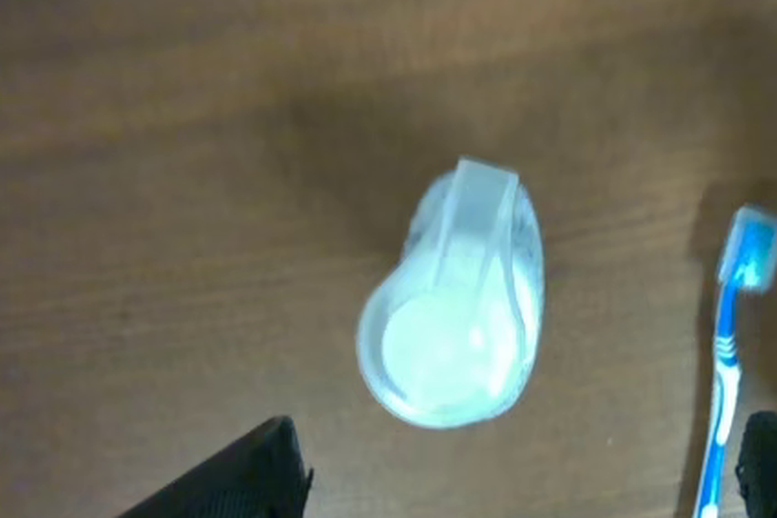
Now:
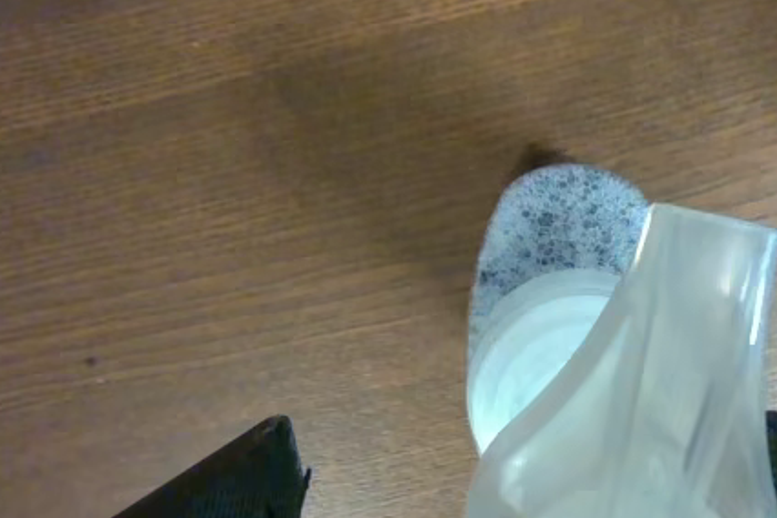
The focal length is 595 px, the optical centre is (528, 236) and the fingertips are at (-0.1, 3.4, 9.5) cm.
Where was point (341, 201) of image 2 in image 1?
[332, 205]
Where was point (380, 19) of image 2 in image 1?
[373, 68]
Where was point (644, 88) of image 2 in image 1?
[571, 131]
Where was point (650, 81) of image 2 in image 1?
[576, 125]
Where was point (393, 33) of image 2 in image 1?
[382, 79]
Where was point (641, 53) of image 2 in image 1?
[569, 104]
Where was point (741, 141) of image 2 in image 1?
[644, 175]
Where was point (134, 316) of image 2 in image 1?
[162, 282]
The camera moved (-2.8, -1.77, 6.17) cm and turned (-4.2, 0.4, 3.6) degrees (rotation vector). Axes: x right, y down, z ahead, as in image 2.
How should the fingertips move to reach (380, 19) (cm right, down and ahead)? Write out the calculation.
Same point in image 1: (373, 68)
Lens distortion: small
With the camera's turn undone = (373, 68) rotated by (4.2, -0.4, -3.6) degrees = (353, 30)
Shift in x = 353 - 380 = -27 px
Pixels from centre = 353 - 528 = -175 px
Depth = (focal length * move right - pixels from centre * move ahead) / shift = (595 * (-2.8) - (-175) * 6.17) / (-27) = (-1666 - (-1079.75)) / (-27) = -586.25 / (-27) = 21.7 cm
Right of the camera = (x - centre x) * depth / focal length = (380 - 528) * 21.7 / 595 = -5.4 cm
Down from the camera = (y - centre y) * depth / focal length = (19 - 236) * 21.7 / 595 = -7.9 cm
Offset = (right, down, depth) - fingertips = (-5.4, -7.9, 21.7) - (-0.1, 3.4, 9.5) = (-5.3, -11.3, 12.2) cm
Would closing now pinch that exact spot? no
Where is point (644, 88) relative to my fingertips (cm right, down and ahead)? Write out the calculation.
Same point in image 1: (571, 131)
Lens distortion: small
With the camera's turn undone = (571, 131) rotated by (4.2, -0.4, -3.6) degrees = (559, 83)
Shift in x = 559 - 644 = -85 px
Pixels from centre = 559 - 528 = 31 px
Depth = (focal length * move right - pixels from centre * move ahead) / shift = (595 * (-2.8) - 31 * 6.17) / (-85) = (-1666 - 191.27) / (-85) = -1857.27 / (-85) = 21.9 cm
Right of the camera = (x - centre x) * depth / focal length = (644 - 528) * 21.9 / 595 = 4.3 cm
Down from the camera = (y - centre y) * depth / focal length = (88 - 236) * 21.9 / 595 = -5.4 cm
Offset = (right, down, depth) - fingertips = (4.3, -5.4, 21.9) - (-0.1, 3.4, 9.5) = (4.4, -8.8, 12.4) cm
Would closing now pinch that exact spot? no
